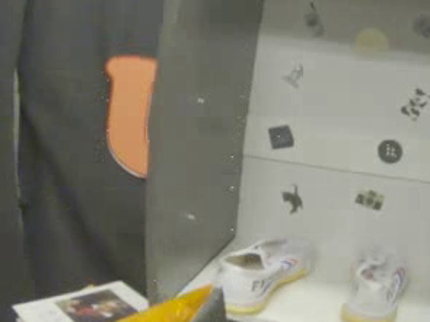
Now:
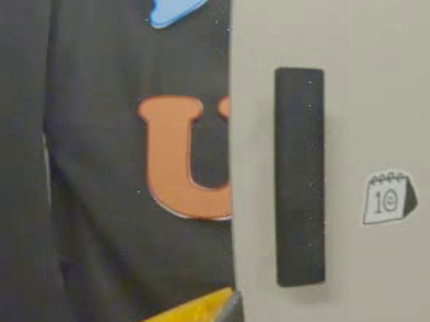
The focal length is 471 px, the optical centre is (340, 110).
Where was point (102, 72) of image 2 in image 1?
[78, 26]
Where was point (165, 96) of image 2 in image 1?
[132, 56]
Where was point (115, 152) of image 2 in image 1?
[81, 104]
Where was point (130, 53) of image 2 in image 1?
[106, 9]
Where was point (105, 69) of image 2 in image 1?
[81, 23]
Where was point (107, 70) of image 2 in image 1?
[82, 25]
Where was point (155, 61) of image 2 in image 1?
[127, 20]
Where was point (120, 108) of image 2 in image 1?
[90, 63]
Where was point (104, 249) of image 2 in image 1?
[62, 197]
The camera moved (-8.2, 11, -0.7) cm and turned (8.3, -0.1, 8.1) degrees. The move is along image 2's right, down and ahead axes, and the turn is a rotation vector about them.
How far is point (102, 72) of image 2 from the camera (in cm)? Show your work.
In image 1: (78, 26)
Lens distortion: too large to triangulate
Estimated depth ≈ 100.3 cm
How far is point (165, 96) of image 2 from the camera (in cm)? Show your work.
In image 1: (132, 56)
Lens distortion: too large to triangulate
Estimated depth ≈ 97.8 cm
